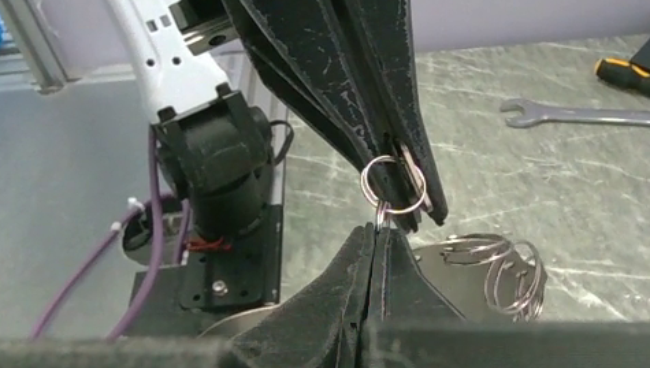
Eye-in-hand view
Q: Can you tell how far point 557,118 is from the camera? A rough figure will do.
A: 64 cm
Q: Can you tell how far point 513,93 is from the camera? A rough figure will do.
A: 68 cm
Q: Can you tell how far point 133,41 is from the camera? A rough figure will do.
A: 46 cm
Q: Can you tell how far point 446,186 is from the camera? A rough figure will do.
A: 59 cm
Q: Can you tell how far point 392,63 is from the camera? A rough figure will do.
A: 16 cm
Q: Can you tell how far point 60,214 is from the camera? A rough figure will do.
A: 63 cm
